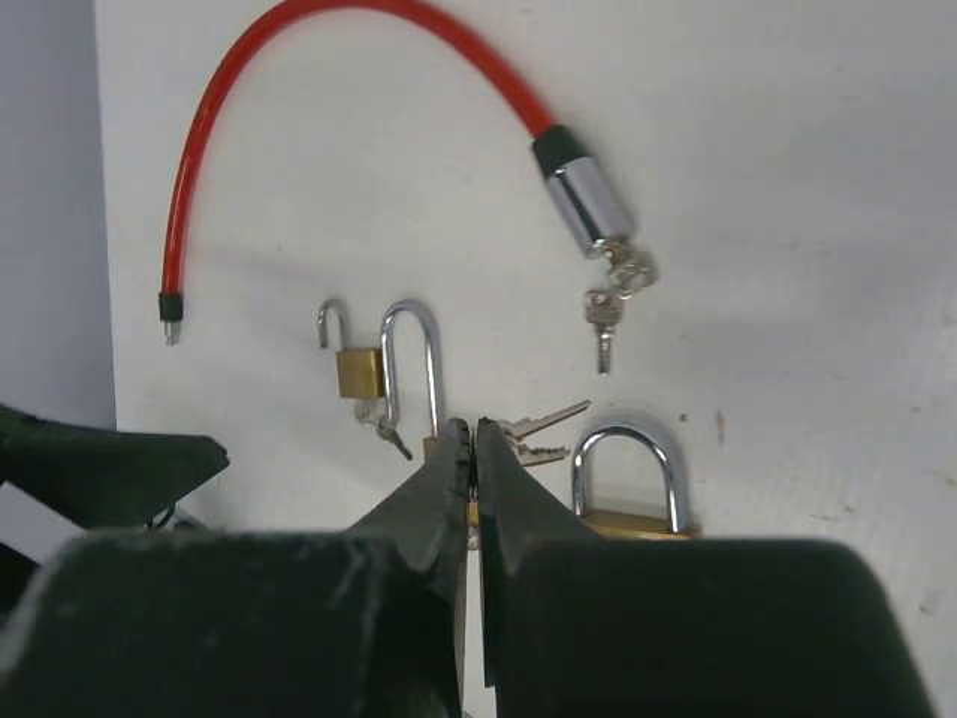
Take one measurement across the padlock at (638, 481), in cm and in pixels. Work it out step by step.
Actual size ≈ 5.7 cm
Opposite edges: (573, 494), (685, 472)
Size in pixels = √((685 - 573)² + (494 - 472)²) = 114 px
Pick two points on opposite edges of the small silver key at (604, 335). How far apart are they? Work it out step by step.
Actual size ≈ 4.0 cm
Opposite edges: (604, 290), (604, 373)
Size in pixels = 373 - 290 = 83 px
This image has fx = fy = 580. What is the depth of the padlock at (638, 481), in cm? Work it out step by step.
Depth = focal length · actual size / size in pixels = 580 · 5.7 / 114 = 29.0 cm
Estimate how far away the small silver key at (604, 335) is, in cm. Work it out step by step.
Depth = focal length · actual size / size in pixels = 580 · 4.0 / 83 = 28.0 cm
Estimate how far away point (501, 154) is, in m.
0.30
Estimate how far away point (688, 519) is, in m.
0.27
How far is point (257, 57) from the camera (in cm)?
40.5
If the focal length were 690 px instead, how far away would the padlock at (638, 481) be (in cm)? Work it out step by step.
Depth = focal length · actual size / size in pixels = 690 · 5.7 / 114 = 34.5 cm
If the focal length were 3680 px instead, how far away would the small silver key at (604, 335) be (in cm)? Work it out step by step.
Depth = focal length · actual size / size in pixels = 3680 · 4.0 / 83 = 177.3 cm
